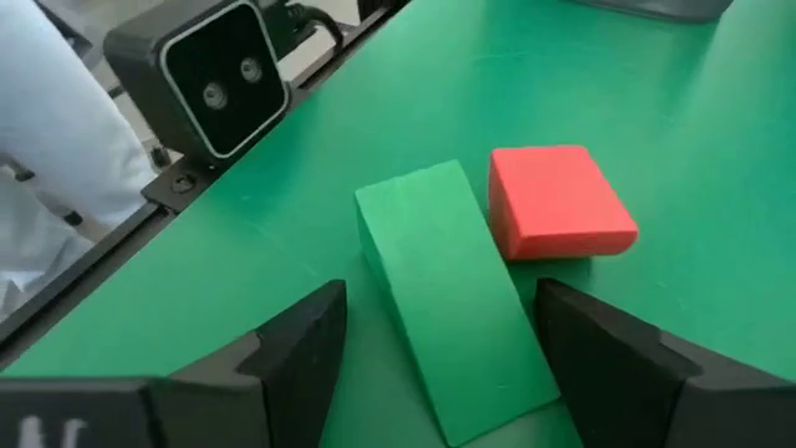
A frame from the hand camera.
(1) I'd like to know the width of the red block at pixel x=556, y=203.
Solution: 34 millimeters
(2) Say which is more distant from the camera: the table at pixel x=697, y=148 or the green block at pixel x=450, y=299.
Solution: The table
